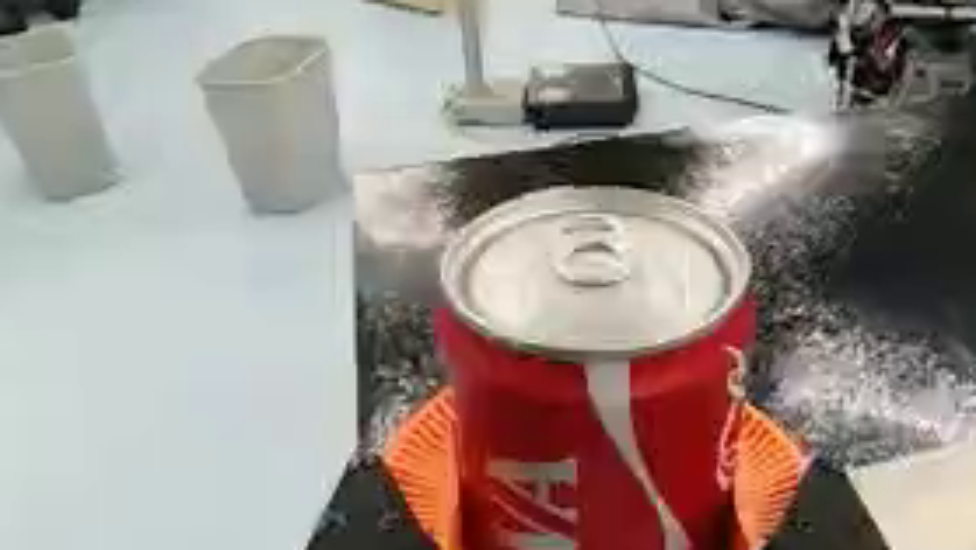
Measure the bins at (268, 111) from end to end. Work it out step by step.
Real span ≈ 46.5 cm
Endpoints: (261, 36), (279, 210)
Apparent span = √((279 − 261)² + (210 − 36)²) = 175 px
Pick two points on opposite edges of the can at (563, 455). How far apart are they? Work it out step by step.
Real span ≈ 4.9 cm
Endpoints: (460, 455), (732, 455)
Apparent span = 732 − 460 = 272 px
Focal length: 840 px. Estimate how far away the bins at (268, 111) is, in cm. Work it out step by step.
Depth = focal length × real span / apparent span = 840 × 46.5 / 175 = 223.2 cm
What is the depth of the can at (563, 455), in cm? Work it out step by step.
Depth = focal length × real span / apparent span = 840 × 4.9 / 272 = 15.1 cm
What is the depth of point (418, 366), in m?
0.402
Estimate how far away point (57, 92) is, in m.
2.128
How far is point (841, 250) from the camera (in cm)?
47.7
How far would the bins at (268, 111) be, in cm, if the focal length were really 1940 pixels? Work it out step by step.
Depth = focal length × real span / apparent span = 1940 × 46.5 / 175 = 515.5 cm
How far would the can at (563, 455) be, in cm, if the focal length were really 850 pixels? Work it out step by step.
Depth = focal length × real span / apparent span = 850 × 4.9 / 272 = 15.3 cm
